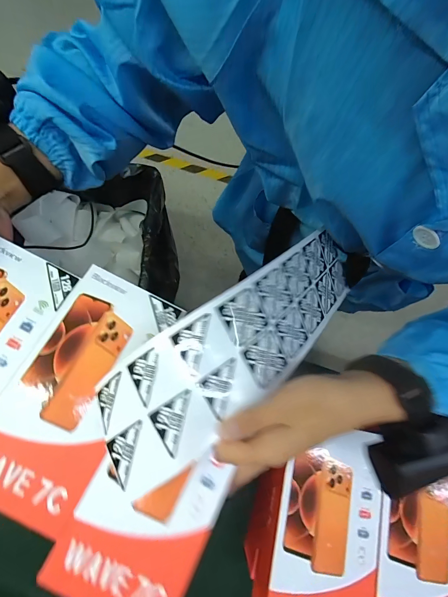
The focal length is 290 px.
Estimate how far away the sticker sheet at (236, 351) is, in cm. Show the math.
Edges: (109, 456), (342, 256)
Physical span ≈ 25.1 cm
Apparent span = √((342 − 109)² + (456 − 256)²) = 307 px
Depth = focal length × physical span / apparent span = 290 × 25.1 / 307 = 23.7 cm
